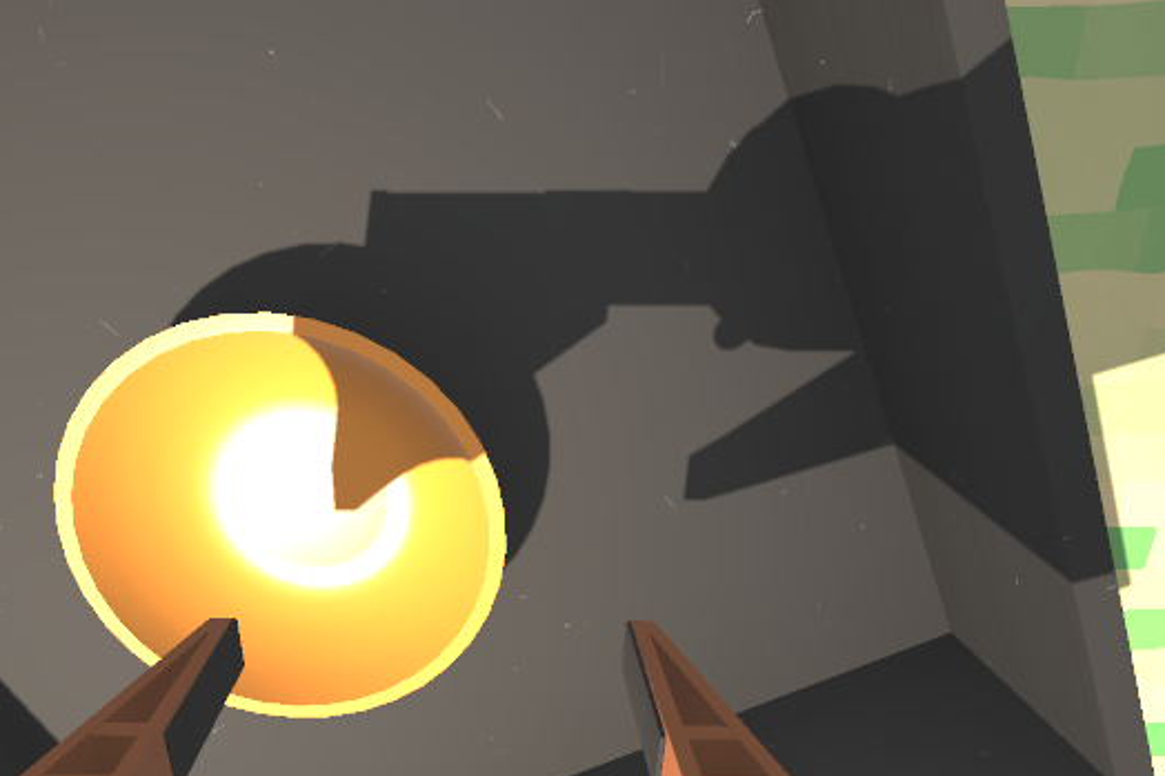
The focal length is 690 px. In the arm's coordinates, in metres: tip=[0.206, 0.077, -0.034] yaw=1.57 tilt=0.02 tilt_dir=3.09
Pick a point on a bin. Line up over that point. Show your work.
Bin: pixel (632, 339)
Where the gripper would land: (444, 556)
Error right in the image ≈ 0.038 m
Error up in the image ≈ 0.044 m
Image right, in the arm's axes = (cos(yaw), sin(yaw)) = (cos(1.57), sin(1.57)) = (0.001, 1.000)
Image up, in the arm's axes = (-sin(yaw), cos(yaw)) = (-1.000, 0.001)
Move = error right * image right + error up * image up = 0.038 * (0.001, 1.000) + 0.044 * (-1.000, 0.001) = (-0.044, 0.038) m
Goal = tip + move = (0.206, 0.077) + (-0.044, 0.038) = (0.162, 0.115) m
Distance to move = sqrt((-0.044)^2 + 0.038^2) = 0.058 m
Lined up before moving (within 0.02 m)? 0.058 >= 0.02, so no
